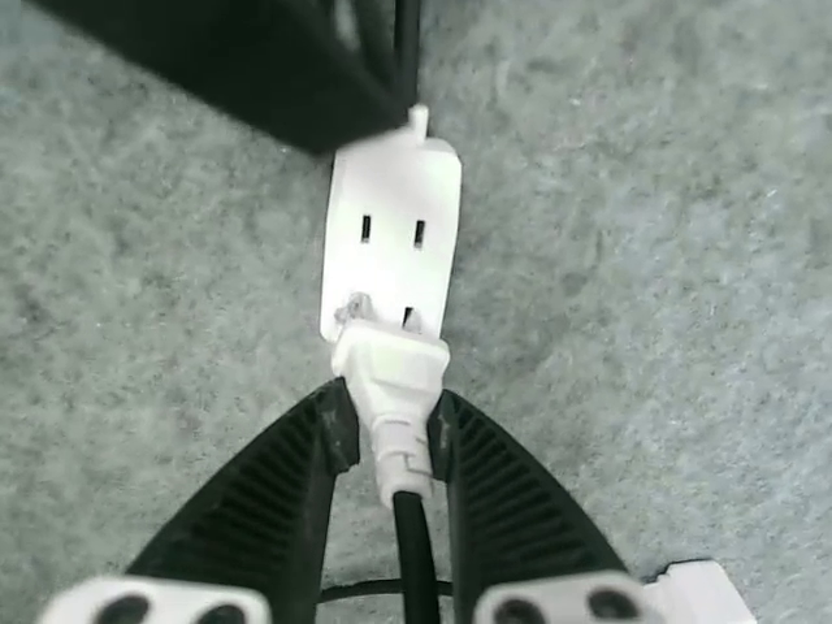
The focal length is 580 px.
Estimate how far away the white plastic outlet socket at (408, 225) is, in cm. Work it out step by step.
True size ≈ 2.9 cm
Edge pixels: (328, 220), (456, 229)
Size in pixels = √((456 - 328)² + (229 - 220)²) = 128 px
Depth = focal length × true size / size in pixels = 580 × 2.9 / 128 = 13.1 cm
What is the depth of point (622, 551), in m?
0.219
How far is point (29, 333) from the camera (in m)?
0.154
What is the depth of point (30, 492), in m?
0.178
